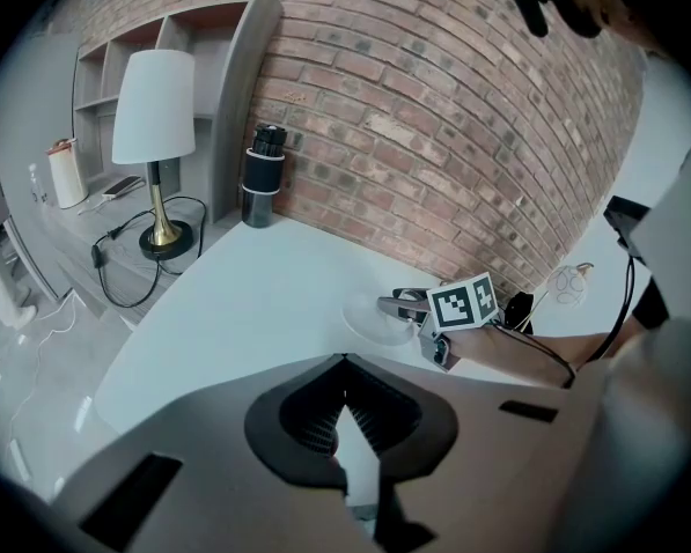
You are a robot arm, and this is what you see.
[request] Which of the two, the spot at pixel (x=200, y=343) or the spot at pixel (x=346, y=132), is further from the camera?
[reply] The spot at pixel (x=346, y=132) is deeper.
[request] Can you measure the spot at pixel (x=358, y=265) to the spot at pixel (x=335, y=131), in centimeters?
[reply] ~36.7 cm
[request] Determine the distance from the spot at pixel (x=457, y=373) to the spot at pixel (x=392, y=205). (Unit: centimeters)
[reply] Roughly 47.9 cm in a straight line.
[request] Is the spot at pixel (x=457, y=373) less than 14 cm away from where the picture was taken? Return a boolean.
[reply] false
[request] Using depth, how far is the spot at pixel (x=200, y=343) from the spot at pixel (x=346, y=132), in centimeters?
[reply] approx 53.7 cm
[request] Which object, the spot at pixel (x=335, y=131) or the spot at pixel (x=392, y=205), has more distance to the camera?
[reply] The spot at pixel (x=392, y=205).
